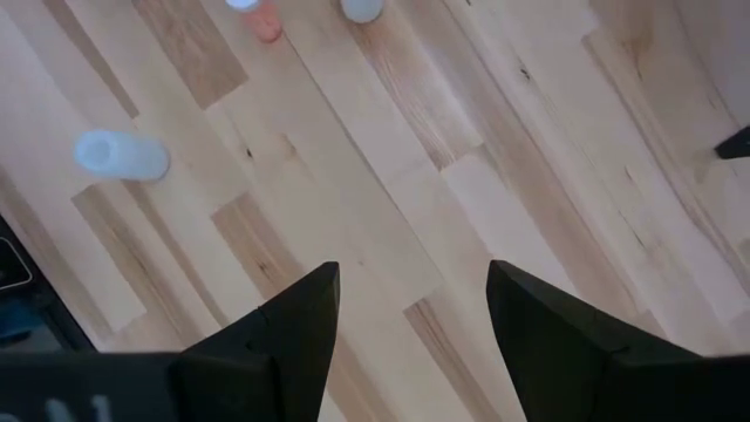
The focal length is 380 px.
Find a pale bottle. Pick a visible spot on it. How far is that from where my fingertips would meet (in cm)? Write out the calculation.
Where the fingertips would meet: at (415, 278), depth: about 10.9 cm
Pale bottle: at (121, 155), depth: about 25.1 cm
Forward = object depth - fingertip depth = 25.1 - 10.9 = 14.2 cm
Right of the fingertips: about -18.2 cm
Down from the fingertips: about -5.8 cm
Total distance = sqrt(forward^2 + right^2 + down^2) = sqrt(14.2^2 + (-18.2)^2 + (-5.8)^2) = 23.8 cm
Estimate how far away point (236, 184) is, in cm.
30.8
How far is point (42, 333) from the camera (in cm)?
30.9
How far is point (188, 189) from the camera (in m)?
0.308
